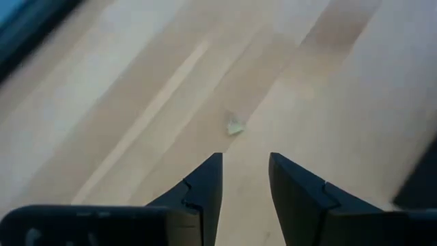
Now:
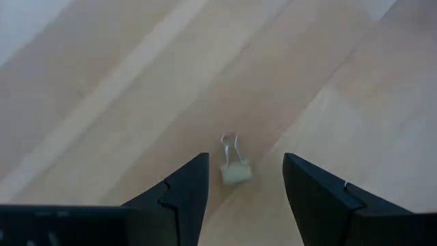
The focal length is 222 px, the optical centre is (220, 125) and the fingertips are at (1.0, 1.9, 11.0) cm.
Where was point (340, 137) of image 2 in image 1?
[283, 110]
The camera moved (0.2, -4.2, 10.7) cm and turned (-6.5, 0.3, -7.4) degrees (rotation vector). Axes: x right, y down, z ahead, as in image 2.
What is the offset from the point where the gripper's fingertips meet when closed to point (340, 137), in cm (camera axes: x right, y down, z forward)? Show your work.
In image 1: (283, 110)
Lens distortion: small
With the camera's turn undone = (283, 110) rotated by (6.5, -0.3, 7.4) degrees = (286, 93)
Shift in x = 286 - 340 = -54 px
Pixels from centre = 286 - 220 = 66 px
Depth = (focal length * move right - pixels from centre * move ahead) / shift = (222 * 0.2 - 66 * 10.7) / (-54) = (44.4 - 706.2) / (-54) = -661.8 / (-54) = 12.3 cm
Right of the camera = (x - centre x) * depth / focal length = (340 - 220) * 12.3 / 222 = 6.6 cm
Down from the camera = (y - centre y) * depth / focal length = (137 - 125) * 12.3 / 222 = 0.7 cm
Offset = (right, down, depth) - fingertips = (6.6, 0.7, 12.3) - (1.0, 1.9, 11.0) = (5.6, -1.2, 1.3) cm
Between the fingers? no
